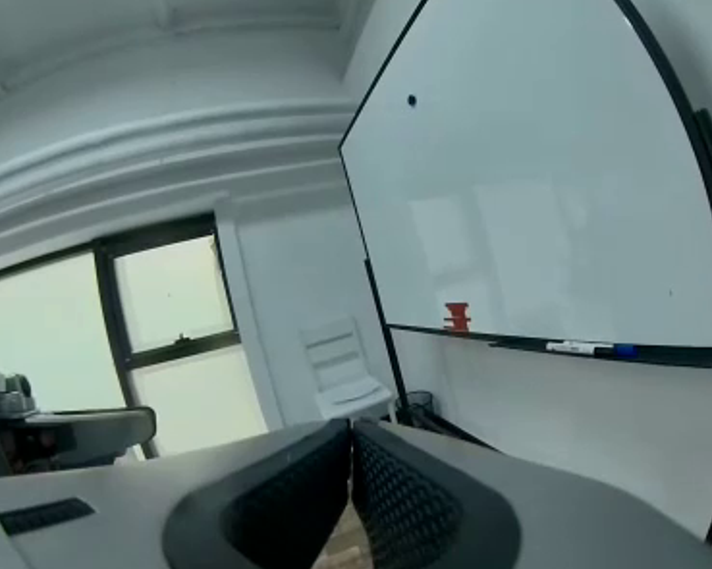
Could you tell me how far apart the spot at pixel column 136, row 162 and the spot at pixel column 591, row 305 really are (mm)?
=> About 2121 mm
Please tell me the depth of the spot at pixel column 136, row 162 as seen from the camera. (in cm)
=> About 140.8 cm
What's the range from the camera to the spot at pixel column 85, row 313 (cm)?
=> About 169.8 cm
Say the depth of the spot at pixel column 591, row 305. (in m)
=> About 0.446 m
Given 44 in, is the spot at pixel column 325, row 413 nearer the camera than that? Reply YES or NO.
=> NO
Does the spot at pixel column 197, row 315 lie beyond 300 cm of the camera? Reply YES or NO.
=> NO
